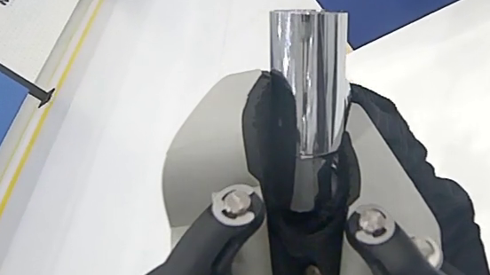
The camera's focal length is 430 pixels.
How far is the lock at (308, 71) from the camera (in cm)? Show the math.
Physical size: about 3.8 cm
Edge pixels: (307, 10), (311, 158)
Apparent size = sqrt((311 - 307)^2 + (158 - 10)^2) = 148 px
Distance from the camera = focal length * physical size / apparent size = 430 * 3.8 / 148 = 11.0 cm
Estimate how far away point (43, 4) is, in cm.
349.6
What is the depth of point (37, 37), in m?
3.348
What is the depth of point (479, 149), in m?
0.405
